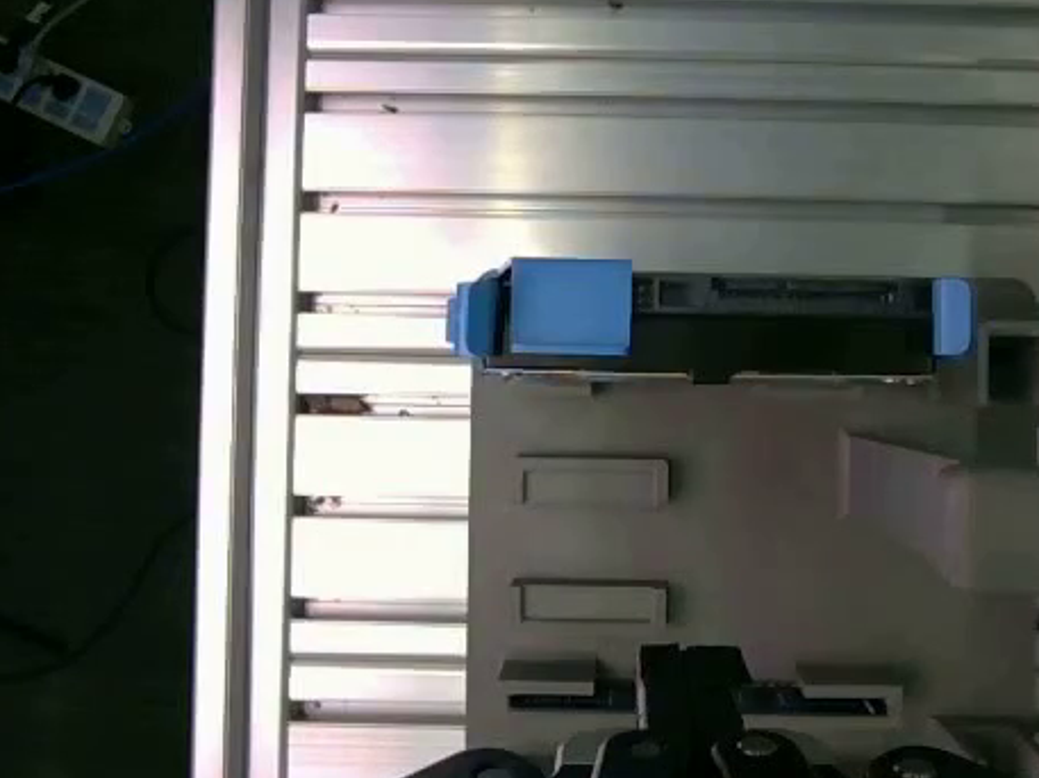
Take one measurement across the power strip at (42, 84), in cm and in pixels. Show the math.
Physical size ~ 7.3 cm
Opposite edges: (29, 113), (53, 61)
Size in the image = sqrt((53 - 29)**2 + (113 - 61)**2) = 57 px
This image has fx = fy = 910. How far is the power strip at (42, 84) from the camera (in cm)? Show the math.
Depth = focal length * physical size / size in the image = 910 * 7.3 / 57 = 116.5 cm
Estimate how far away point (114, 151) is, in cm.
117.6
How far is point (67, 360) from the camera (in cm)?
116.9
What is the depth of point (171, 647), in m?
1.169
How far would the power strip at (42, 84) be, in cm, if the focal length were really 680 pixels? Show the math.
Depth = focal length * physical size / size in the image = 680 * 7.3 / 57 = 87.1 cm
